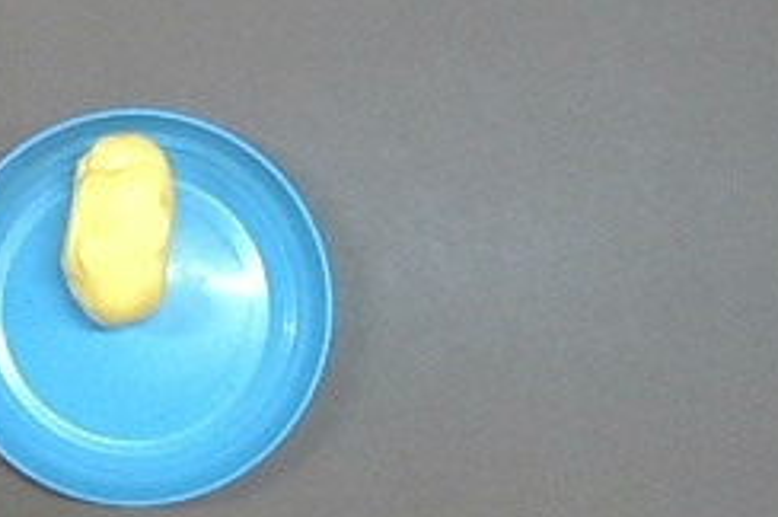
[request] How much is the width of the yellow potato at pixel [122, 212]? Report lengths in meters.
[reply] 0.048 meters
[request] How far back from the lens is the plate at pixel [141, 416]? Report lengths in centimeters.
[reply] 63.1 centimeters
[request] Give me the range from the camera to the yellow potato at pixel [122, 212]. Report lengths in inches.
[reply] 22.9 inches
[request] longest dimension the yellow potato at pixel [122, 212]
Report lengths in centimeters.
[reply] 9.1 centimeters
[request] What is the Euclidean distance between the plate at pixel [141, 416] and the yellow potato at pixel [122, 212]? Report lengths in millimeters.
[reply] 111 millimeters
